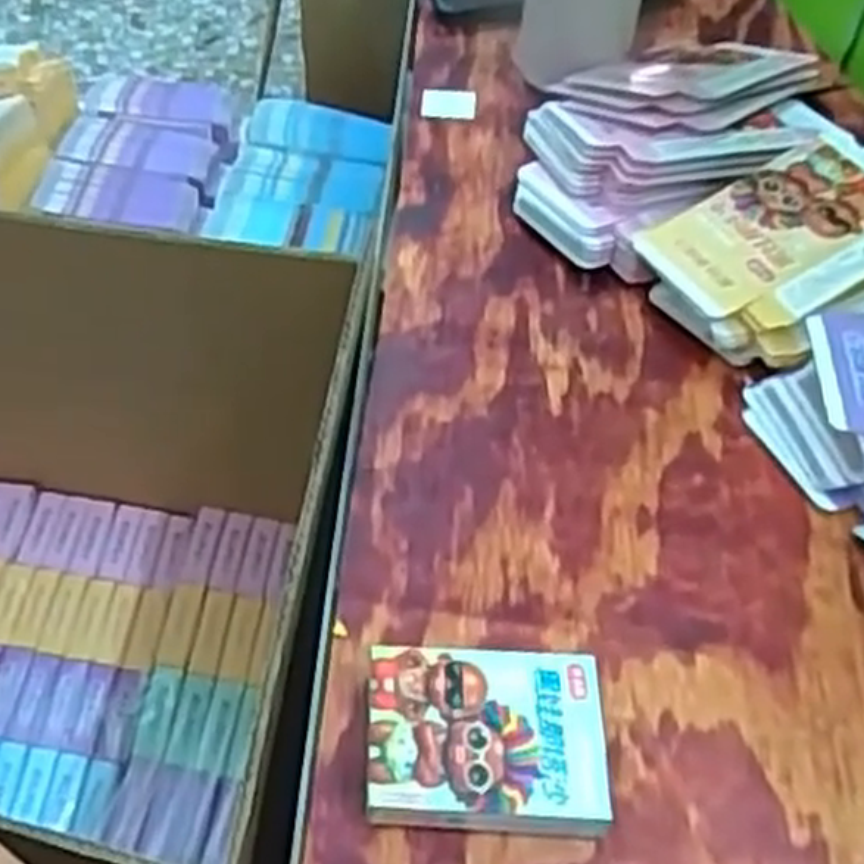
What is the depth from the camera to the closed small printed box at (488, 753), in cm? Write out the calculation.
Edges: (366, 741), (607, 741)
True size across the view ≈ 9.6 cm
Size in pixels = 607 − 366 = 241 px
Focal length ≈ 1170 px
Depth = focal length × true size / size in pixels = 1170 × 9.6 / 241 = 46.6 cm
